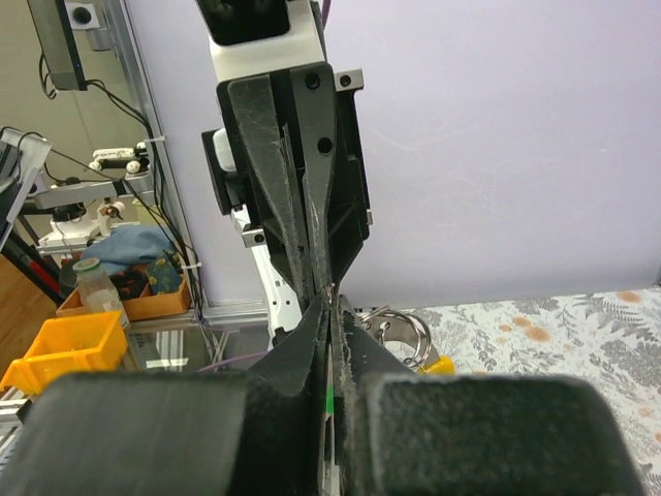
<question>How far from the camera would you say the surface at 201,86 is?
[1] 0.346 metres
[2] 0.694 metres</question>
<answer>2</answer>
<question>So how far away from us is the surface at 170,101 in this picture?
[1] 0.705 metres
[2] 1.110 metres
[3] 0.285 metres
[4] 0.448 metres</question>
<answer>1</answer>
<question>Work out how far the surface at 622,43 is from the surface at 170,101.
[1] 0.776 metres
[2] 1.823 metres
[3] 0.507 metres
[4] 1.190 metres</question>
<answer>1</answer>
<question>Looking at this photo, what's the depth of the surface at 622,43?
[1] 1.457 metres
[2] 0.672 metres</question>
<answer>2</answer>
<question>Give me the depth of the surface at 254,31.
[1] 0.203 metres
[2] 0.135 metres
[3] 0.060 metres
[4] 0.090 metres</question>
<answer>1</answer>
